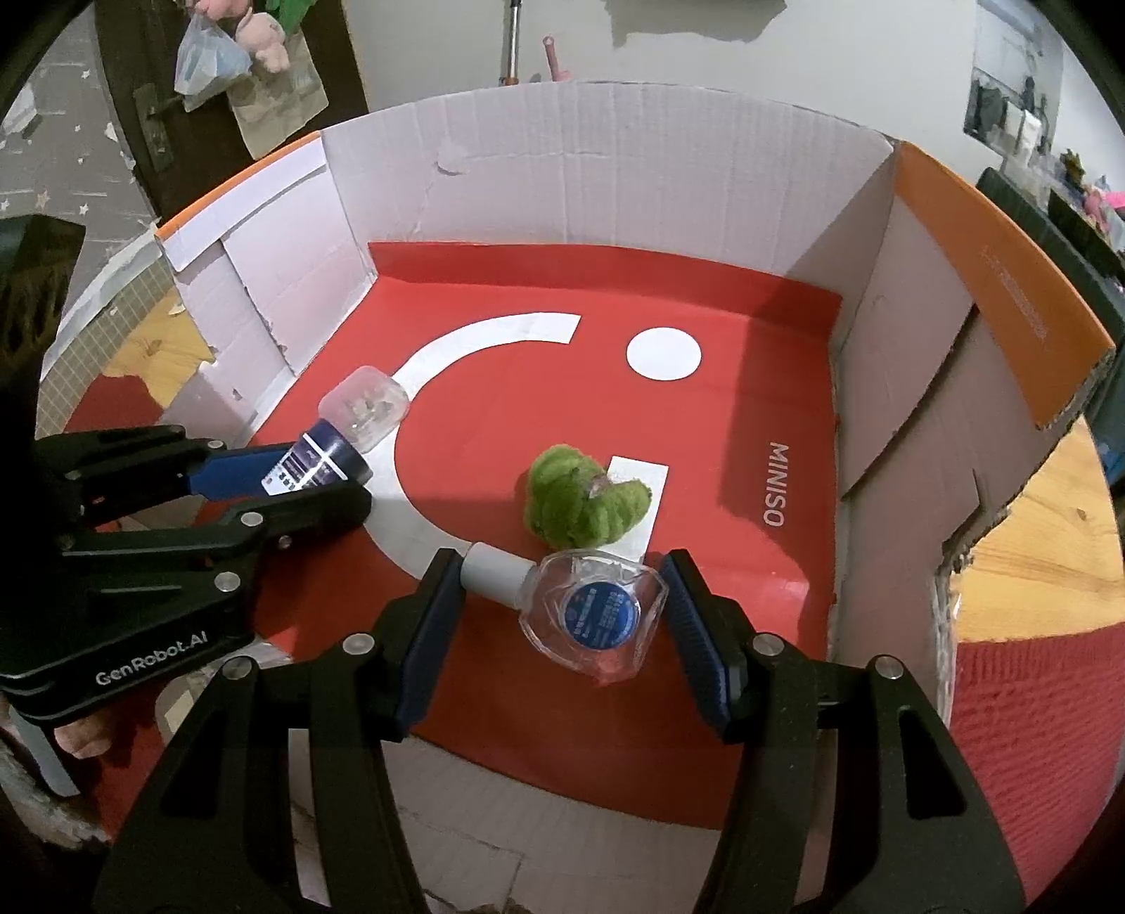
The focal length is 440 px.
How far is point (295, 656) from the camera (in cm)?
11.5
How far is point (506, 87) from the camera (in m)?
0.137
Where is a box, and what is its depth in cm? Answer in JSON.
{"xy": [810, 233], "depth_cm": 14.0}
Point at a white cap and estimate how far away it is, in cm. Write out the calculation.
Location: (493, 572)
Edge pixels: (486, 597), (504, 551)
Size in pixels = √((504 - 486)² + (597 - 551)²) = 49 px
True size ≈ 1.3 cm
Distance = focal length × true size / size in pixels = 440 × 1.3 / 49 = 11.7 cm
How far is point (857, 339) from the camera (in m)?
0.149
